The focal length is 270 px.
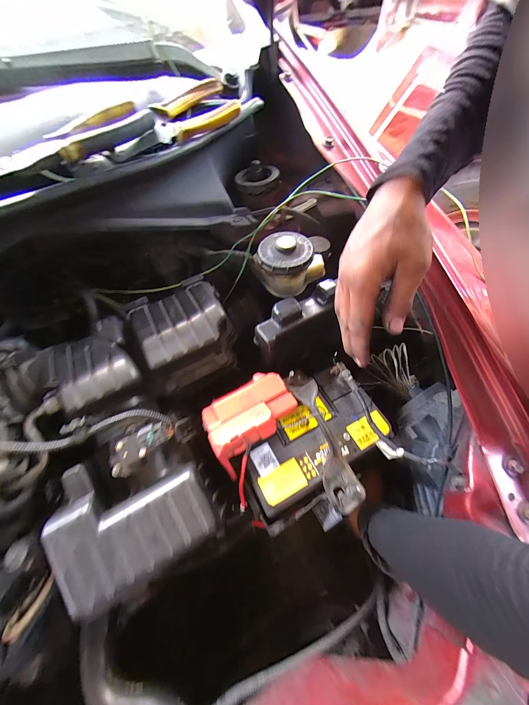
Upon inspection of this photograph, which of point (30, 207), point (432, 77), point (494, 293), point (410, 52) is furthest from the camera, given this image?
point (410, 52)

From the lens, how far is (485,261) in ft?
1.18

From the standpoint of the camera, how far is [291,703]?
22.3 centimetres

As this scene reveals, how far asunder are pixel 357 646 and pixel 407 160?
55.7cm

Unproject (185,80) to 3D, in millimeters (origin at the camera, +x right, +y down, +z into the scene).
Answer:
(-107, -369, 360)

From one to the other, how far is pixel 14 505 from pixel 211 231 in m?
0.42

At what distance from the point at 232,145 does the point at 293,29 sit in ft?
5.53

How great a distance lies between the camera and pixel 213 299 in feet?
1.17

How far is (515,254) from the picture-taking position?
0.33 meters

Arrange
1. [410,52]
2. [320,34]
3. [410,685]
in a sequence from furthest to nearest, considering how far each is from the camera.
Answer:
1. [320,34]
2. [410,52]
3. [410,685]

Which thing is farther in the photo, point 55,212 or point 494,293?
point 494,293

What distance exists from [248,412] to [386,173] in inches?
11.12

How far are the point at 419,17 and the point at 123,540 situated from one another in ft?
5.84

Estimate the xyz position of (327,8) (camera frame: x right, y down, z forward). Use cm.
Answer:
(33.4, -183.8, 141.6)

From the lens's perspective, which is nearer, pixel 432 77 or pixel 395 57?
pixel 432 77

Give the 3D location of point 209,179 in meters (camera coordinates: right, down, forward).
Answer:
(-0.087, -0.274, 0.419)

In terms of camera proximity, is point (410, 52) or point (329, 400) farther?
point (410, 52)

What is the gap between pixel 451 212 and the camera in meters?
0.42

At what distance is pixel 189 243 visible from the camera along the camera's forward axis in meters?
0.44

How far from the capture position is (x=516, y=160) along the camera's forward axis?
0.27 m

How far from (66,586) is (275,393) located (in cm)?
27.9

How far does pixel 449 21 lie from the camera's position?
0.96 meters

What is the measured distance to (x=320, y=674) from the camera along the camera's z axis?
24.2 centimetres
